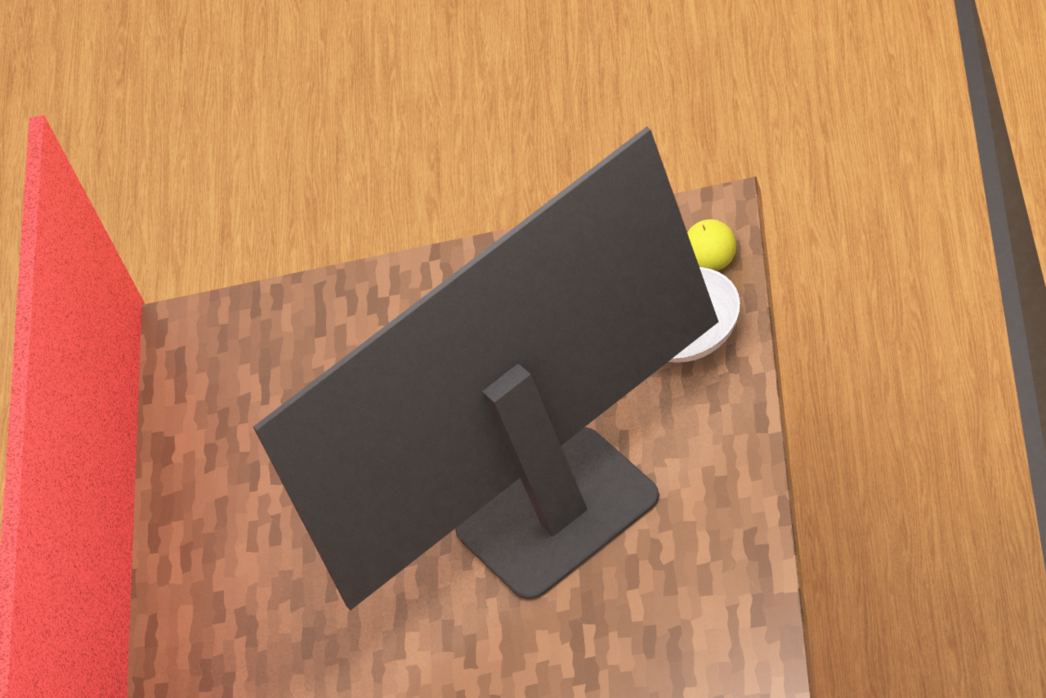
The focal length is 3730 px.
**Question:** How far is it from the monitor at <502, 394> over to pixel <548, 428>?
Options: 0.2 feet | 0.3 feet | 0.1 feet
**Answer:** 0.3 feet

**Question:** How far off is pixel <463, 432> from pixel <640, 72>?
Options: 4.2 feet | 9.1 feet | 6.2 feet
**Answer:** 6.2 feet

**Question:** What's the length of the vector from pixel <517, 473> to pixel <706, 309>?
Options: 1.0 feet | 1.7 feet
**Answer:** 1.0 feet

**Question:** I'd like the distance from the camera to the monitor at <502, 394>.
Options: 25.2 feet | 14.3 feet
**Answer:** 14.3 feet

